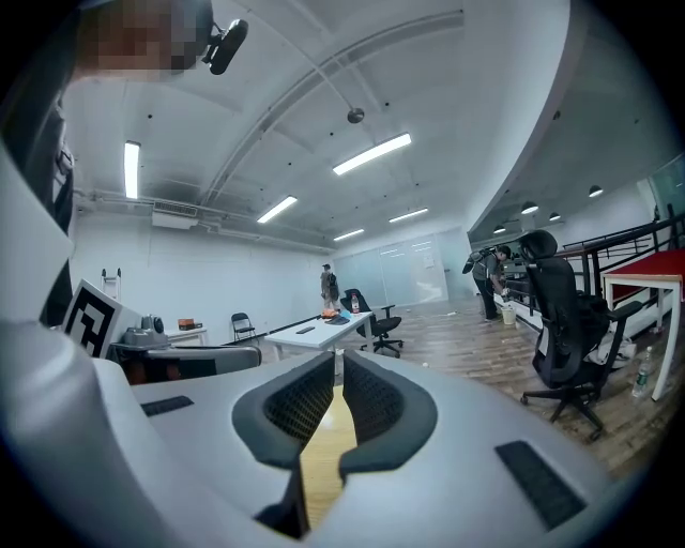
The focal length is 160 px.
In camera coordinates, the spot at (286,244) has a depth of 5.60m.
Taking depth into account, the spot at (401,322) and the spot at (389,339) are 1.08m apart.
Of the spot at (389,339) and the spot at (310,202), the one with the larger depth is the spot at (310,202).
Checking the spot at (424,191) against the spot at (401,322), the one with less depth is the spot at (401,322).
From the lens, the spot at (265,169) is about 2.93m away.
